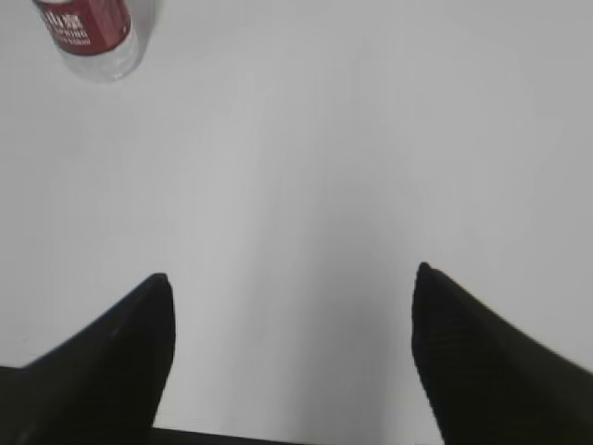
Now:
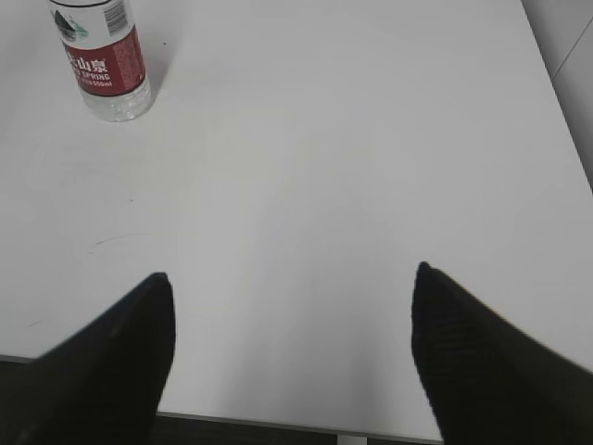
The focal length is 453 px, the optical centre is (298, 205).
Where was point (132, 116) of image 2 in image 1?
[119, 74]
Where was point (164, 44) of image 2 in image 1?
out of view
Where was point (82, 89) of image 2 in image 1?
[59, 47]
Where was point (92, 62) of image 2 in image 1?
[64, 17]
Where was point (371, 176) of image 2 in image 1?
[387, 152]
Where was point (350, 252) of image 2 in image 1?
[361, 244]
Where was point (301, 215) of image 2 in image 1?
[308, 199]
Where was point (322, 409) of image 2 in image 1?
[325, 420]
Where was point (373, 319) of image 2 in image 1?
[383, 321]
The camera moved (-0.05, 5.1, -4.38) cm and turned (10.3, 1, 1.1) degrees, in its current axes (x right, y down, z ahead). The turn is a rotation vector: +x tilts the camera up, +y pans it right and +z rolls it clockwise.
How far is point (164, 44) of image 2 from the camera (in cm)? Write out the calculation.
Match in image 1: out of view, so can't triangulate
Depth ≈ 53.7 cm
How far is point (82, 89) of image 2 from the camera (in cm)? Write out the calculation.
Match in image 1: (59, 47)
Lens distortion: small
With the camera's turn undone = (59, 47) rotated by (-10.3, -1, -1.1) degrees = (57, 137)
Parallax in y = 137 - 89 = 48 px
Pixels from centre = 137 - 205 = -68 px
Depth = (focal length × move down - pixels from centre × move ahead) / parallax = (453 × 5.1 - (-68) × (-4.38)) / 48 = (2310.3 - 297.84) / 48 = 2012.46 / 48 = 41.9 cm
